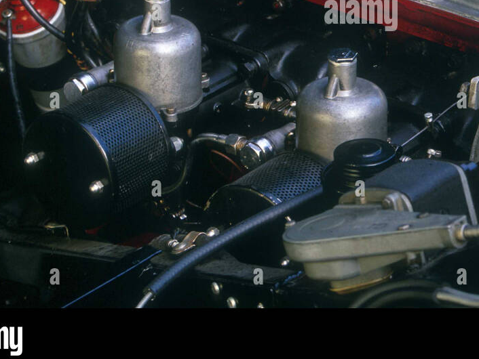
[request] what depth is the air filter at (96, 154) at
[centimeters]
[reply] 169.8 centimeters
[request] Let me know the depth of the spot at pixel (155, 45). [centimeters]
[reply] 173.8 centimeters
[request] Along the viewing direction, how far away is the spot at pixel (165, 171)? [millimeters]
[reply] 1753 millimeters
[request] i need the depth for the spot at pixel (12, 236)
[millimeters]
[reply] 1785 millimeters
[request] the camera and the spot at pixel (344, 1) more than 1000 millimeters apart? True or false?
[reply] true
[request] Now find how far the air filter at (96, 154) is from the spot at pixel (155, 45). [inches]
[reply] 5.3 inches
